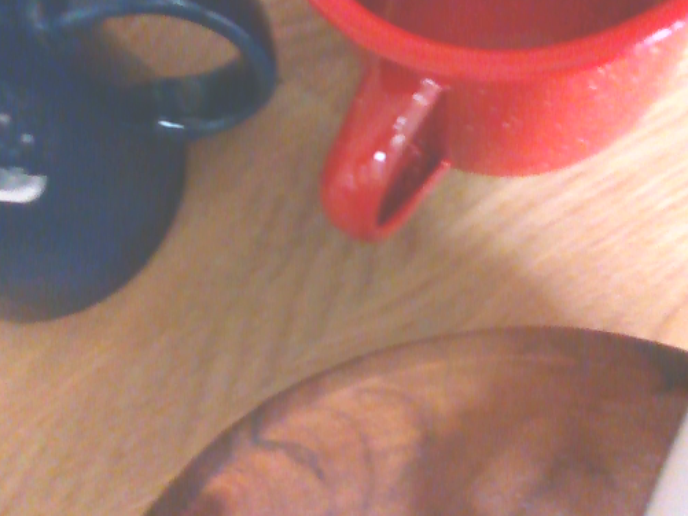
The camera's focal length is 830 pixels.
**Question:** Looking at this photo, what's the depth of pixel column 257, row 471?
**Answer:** 16.1 centimeters

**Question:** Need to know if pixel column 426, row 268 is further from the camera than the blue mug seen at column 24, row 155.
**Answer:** Yes

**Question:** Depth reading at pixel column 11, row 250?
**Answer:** 17.1 centimeters

